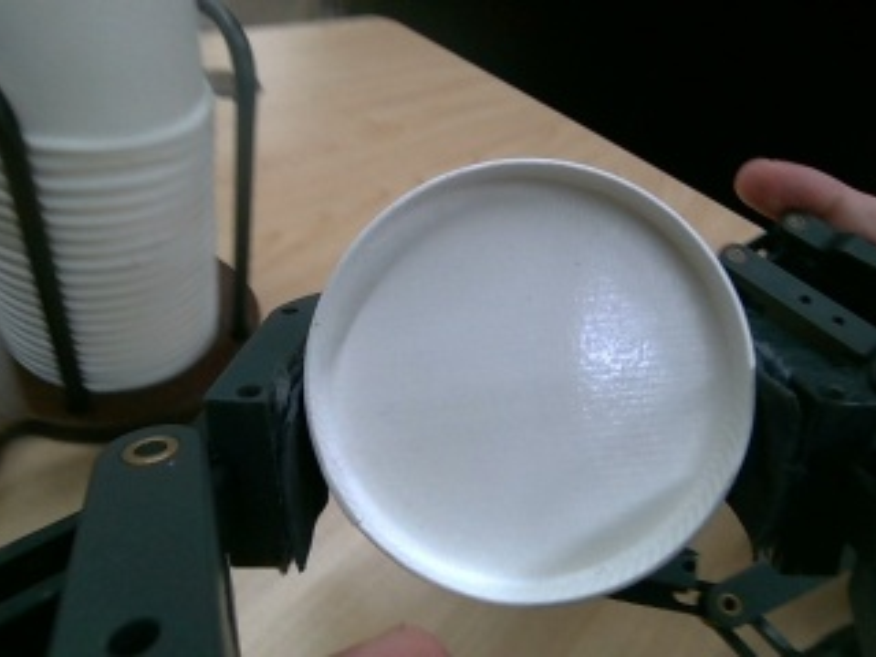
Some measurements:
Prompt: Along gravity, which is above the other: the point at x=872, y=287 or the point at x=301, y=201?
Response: The point at x=872, y=287 is higher.

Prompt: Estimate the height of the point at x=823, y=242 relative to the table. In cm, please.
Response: Its height is 12.6 cm.

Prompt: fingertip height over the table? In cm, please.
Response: The drop is 12.0 cm.

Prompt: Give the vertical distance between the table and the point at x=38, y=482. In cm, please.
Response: Its height is 0.0 cm.

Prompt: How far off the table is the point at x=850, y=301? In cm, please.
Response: Its height is 11.8 cm.

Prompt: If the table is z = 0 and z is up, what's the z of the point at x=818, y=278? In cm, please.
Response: Its height is 11.8 cm.

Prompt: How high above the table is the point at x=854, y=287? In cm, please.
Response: Its height is 12.2 cm.

